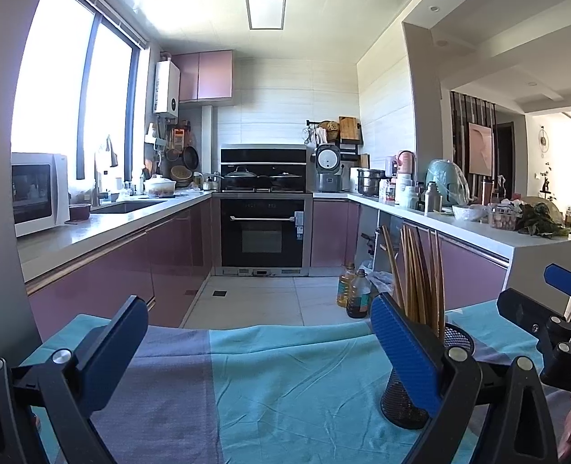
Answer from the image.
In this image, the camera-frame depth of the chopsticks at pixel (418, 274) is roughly 28.0 cm.
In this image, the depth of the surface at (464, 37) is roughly 165.6 cm.
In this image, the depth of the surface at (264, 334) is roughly 41.9 cm.
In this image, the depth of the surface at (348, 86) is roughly 276.3 cm.
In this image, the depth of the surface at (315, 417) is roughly 26.3 cm.
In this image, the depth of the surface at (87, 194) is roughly 120.6 cm.
